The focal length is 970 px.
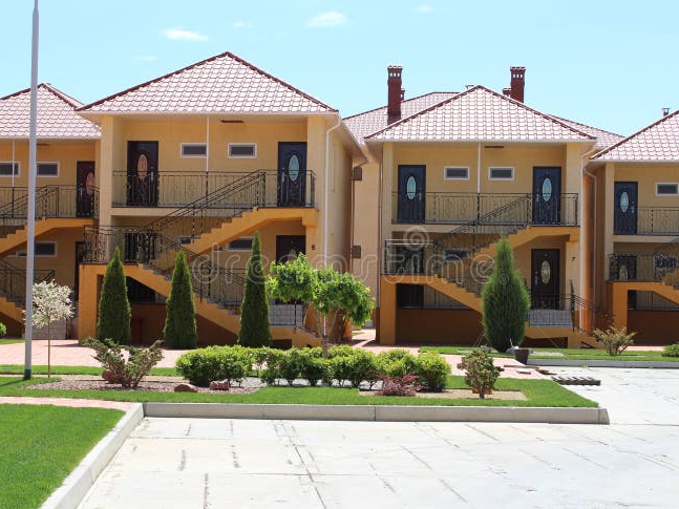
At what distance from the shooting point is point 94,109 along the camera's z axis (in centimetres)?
2840

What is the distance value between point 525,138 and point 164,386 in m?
17.5

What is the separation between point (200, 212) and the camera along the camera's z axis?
2914cm

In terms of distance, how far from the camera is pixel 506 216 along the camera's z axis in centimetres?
3186

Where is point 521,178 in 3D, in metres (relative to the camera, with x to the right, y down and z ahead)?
(6.02, -2.50, 32.00)

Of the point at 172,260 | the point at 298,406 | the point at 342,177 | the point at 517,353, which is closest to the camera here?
the point at 298,406

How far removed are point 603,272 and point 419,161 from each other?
7657mm

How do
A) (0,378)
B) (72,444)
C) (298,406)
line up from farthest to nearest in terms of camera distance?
(0,378) > (298,406) > (72,444)

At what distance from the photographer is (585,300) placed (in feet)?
104

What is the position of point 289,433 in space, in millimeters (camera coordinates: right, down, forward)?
(-682, 2430, 13110)

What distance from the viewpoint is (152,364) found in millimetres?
16193

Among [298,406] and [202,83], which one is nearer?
[298,406]

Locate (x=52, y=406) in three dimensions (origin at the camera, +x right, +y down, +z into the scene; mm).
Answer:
(-3926, 2085, 13303)

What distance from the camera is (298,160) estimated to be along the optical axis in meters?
29.5

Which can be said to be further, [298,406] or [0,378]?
[0,378]

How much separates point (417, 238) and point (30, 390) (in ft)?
60.1

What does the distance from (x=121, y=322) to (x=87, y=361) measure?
4.11 m

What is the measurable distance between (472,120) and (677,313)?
9816 mm

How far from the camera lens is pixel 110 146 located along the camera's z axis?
2867 cm

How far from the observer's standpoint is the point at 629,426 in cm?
1438

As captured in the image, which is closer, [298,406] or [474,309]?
[298,406]

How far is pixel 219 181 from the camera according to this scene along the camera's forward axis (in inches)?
1164

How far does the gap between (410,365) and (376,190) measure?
2574 centimetres
